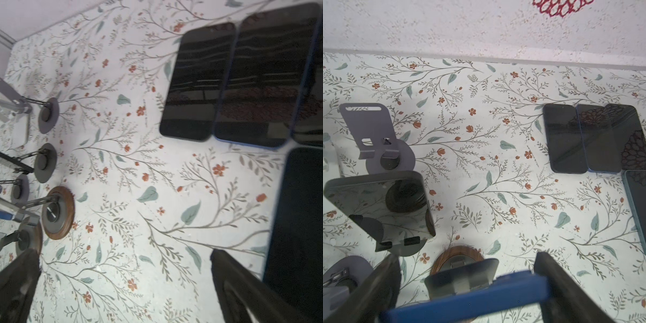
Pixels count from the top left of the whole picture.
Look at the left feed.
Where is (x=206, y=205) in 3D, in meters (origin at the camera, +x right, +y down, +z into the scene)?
(0.050, 0.049, 0.233)

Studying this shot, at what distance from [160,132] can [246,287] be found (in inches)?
8.21

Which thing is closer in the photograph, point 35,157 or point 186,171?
point 186,171

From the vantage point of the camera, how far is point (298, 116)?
0.691 feet

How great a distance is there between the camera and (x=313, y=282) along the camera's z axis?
18.6cm

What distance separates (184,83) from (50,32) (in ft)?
1.54

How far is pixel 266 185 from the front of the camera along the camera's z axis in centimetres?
21.5

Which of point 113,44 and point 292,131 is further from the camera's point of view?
point 113,44

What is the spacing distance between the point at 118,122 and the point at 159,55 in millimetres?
122

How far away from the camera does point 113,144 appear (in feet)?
1.00

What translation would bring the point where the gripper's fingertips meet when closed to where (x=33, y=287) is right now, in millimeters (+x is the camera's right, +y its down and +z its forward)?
(-45, 11, -13)

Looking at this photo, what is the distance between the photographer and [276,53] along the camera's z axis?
22.8 cm

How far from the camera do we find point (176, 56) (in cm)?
28.6

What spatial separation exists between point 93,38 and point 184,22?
214mm

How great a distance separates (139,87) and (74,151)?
17.2 centimetres

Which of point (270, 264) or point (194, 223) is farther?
point (194, 223)

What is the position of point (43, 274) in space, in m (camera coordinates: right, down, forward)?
(-0.229, 0.205, 0.315)

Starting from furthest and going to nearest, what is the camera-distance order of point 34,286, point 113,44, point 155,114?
1. point 113,44
2. point 155,114
3. point 34,286

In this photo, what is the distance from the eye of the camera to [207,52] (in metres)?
0.26

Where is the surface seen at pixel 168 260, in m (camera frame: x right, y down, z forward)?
(0.007, 0.116, 0.238)

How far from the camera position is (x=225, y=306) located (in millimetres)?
92

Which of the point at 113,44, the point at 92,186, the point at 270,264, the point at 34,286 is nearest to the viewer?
the point at 34,286

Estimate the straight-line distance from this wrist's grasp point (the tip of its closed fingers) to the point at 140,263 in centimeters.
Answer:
17.6

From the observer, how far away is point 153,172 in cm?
26.7

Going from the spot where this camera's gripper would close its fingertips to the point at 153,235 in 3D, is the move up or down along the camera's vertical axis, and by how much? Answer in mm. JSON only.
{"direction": "down", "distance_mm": 45}

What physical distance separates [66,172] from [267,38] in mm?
364

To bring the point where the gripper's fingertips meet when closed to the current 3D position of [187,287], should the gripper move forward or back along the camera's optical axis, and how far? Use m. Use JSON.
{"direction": "forward", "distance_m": 0.130}
